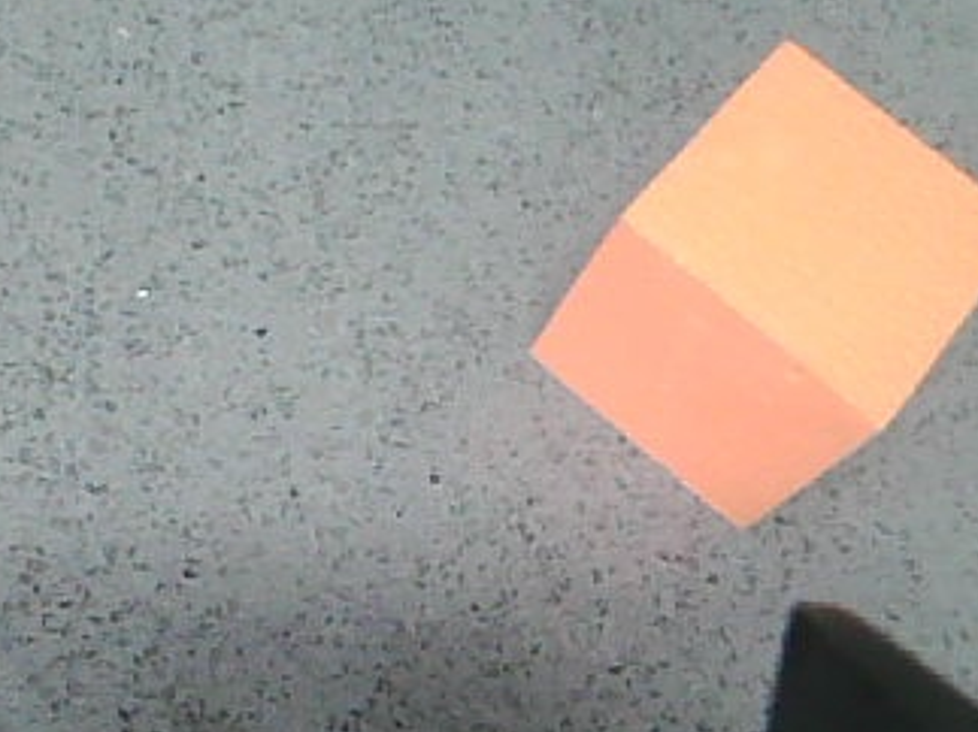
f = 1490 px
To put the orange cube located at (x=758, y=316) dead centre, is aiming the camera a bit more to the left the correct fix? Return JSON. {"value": "no"}
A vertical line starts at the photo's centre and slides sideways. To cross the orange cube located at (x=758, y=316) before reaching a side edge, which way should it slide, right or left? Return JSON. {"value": "right"}
